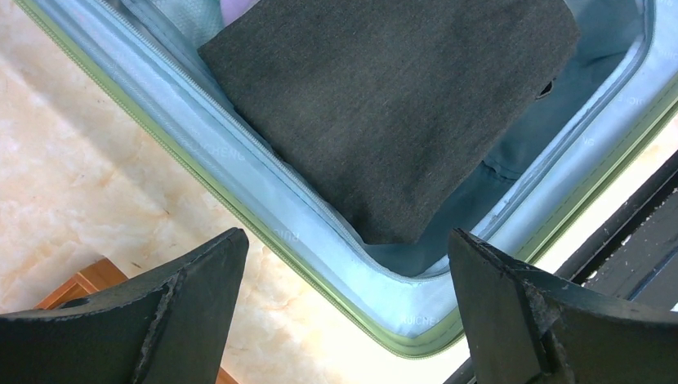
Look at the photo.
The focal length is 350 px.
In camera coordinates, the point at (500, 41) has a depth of 260 millimeters.
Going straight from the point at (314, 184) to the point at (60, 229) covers 234 millimeters.
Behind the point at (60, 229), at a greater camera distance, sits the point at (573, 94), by 68 millimeters.
